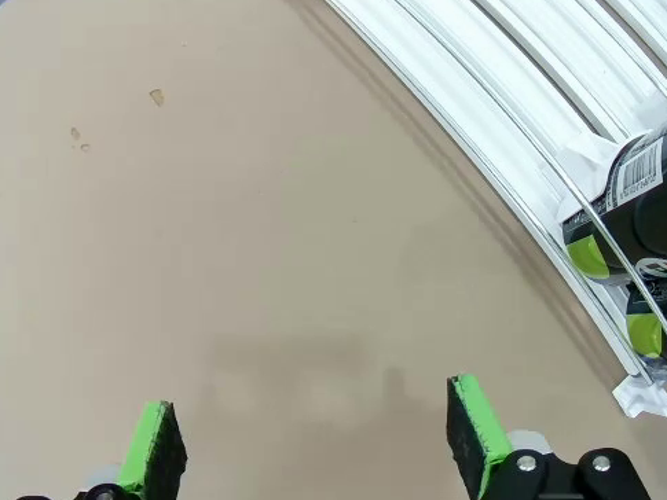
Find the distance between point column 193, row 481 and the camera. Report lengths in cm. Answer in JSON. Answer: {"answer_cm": 24.4}
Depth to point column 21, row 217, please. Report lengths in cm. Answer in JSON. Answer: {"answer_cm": 27.2}
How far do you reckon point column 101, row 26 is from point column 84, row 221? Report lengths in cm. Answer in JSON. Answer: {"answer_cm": 13.5}
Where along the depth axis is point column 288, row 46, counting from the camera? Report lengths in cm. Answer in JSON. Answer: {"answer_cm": 27.3}
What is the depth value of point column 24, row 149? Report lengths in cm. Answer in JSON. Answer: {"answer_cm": 27.8}
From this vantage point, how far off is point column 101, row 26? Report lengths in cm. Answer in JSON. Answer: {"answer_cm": 28.6}
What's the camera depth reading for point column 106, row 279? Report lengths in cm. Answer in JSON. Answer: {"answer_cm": 26.2}
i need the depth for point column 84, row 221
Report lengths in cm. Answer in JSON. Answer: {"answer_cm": 26.7}
